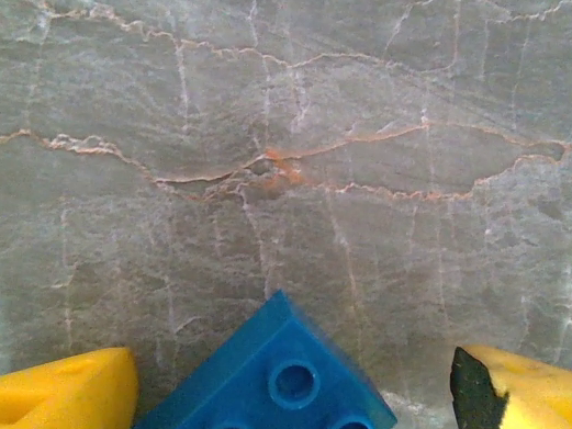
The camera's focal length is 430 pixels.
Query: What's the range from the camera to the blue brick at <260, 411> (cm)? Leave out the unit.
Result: 7.8
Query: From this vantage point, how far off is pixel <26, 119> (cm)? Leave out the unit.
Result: 8.8
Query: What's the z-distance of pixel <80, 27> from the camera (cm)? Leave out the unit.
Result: 8.7
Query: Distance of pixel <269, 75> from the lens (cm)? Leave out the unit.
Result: 9.4
